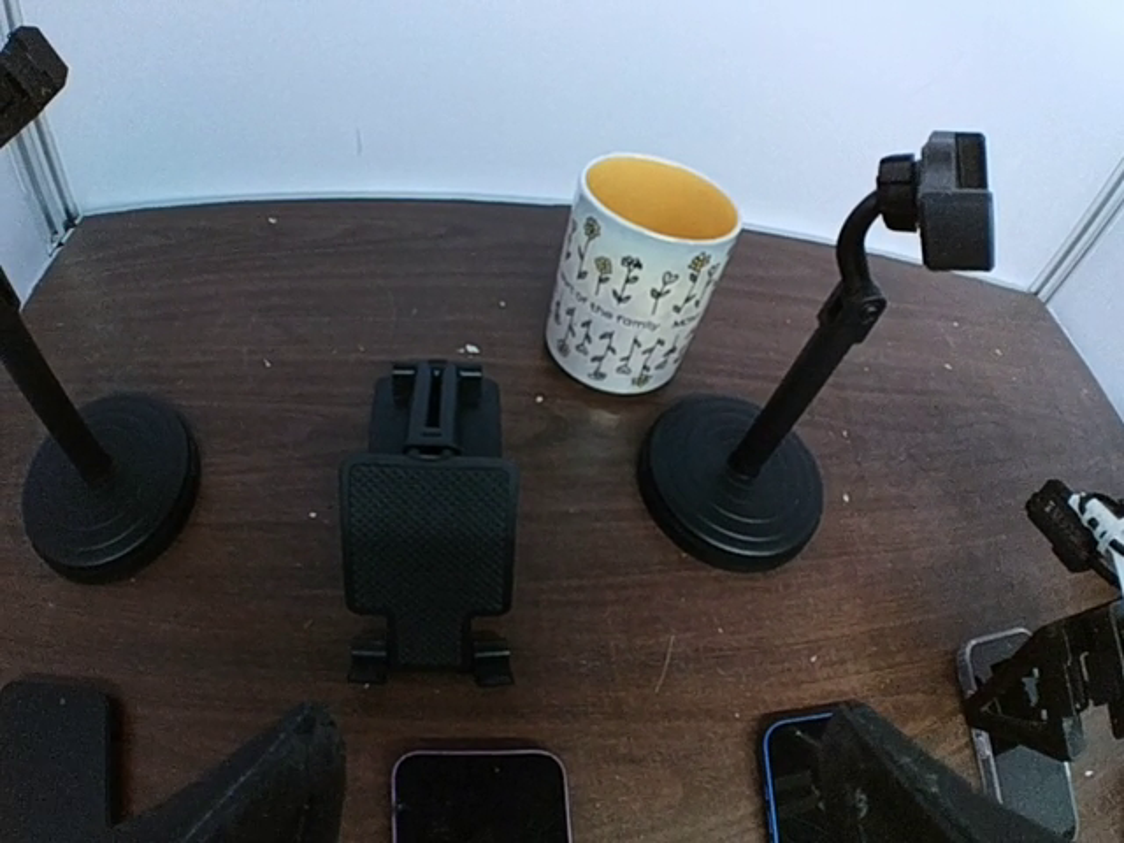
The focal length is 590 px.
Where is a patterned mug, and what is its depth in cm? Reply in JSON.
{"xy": [685, 218], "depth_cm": 32.2}
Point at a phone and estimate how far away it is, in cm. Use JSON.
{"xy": [453, 798], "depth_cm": 20.4}
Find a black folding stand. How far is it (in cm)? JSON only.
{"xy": [734, 496], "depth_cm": 30.8}
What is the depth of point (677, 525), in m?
0.298
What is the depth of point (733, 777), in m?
0.236
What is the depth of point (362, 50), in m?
0.365
